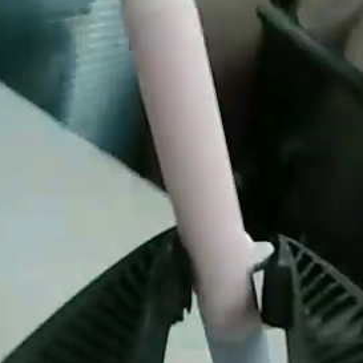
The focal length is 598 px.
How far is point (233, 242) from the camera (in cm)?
13.2
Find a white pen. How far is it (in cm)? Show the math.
Location: (173, 77)
Opposite edges: (171, 198), (234, 182)
Span in the image = sqrt((234 - 171)^2 + (198 - 182)^2) = 65 px
Physical span ≈ 1.4 cm
Depth = focal length * physical span / span in the image = 598 * 1.4 / 65 = 12.9 cm
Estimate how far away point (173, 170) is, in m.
0.13
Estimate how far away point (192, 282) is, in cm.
13.4
